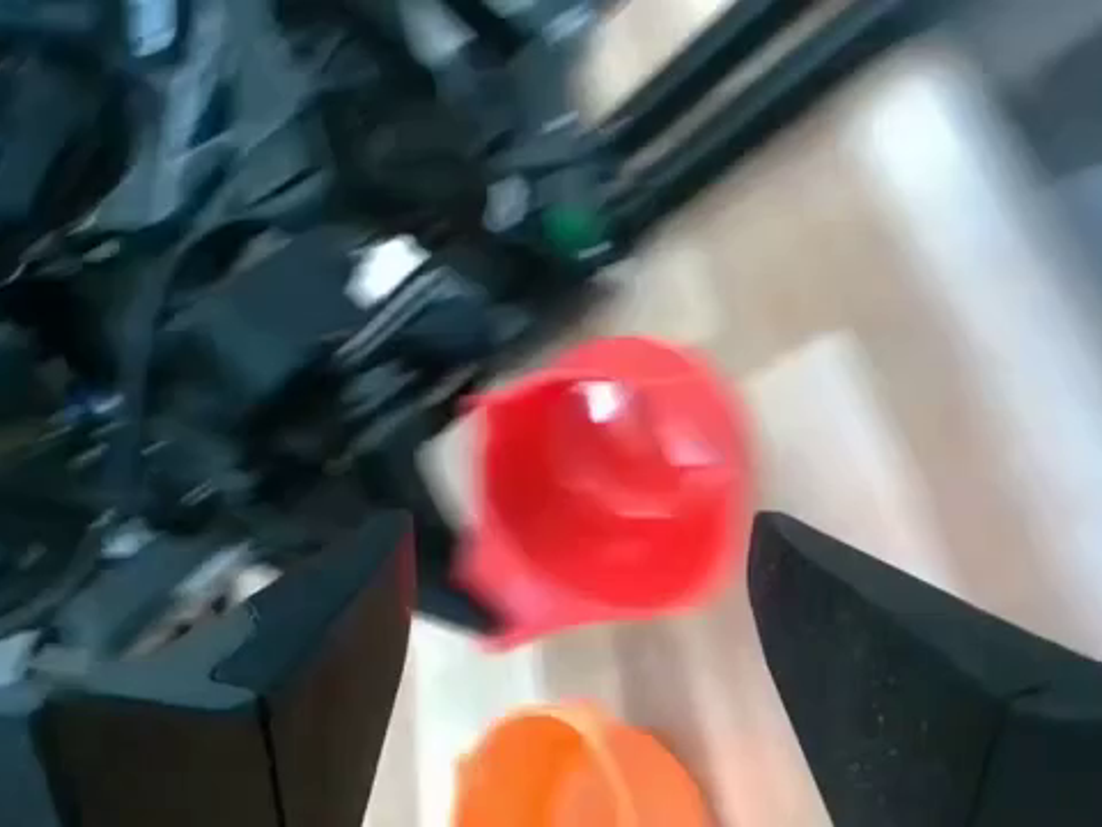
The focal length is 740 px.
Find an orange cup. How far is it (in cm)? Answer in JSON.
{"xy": [563, 768], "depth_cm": 29.3}
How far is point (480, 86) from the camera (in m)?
0.381
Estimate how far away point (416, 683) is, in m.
0.390
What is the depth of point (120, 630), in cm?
22.6
